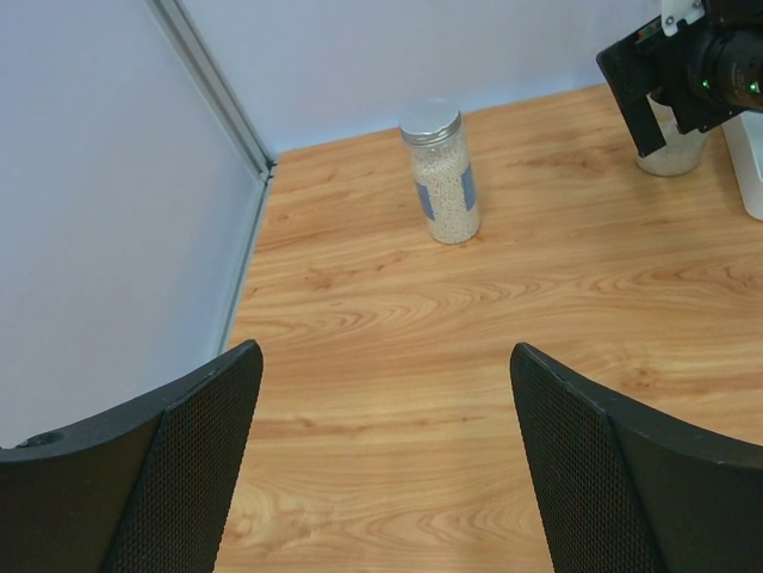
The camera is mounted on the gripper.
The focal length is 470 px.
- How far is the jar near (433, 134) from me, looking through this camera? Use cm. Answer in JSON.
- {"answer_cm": 41.5}
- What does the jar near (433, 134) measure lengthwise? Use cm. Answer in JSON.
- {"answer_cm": 15.4}
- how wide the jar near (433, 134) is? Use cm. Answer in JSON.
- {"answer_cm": 5.7}
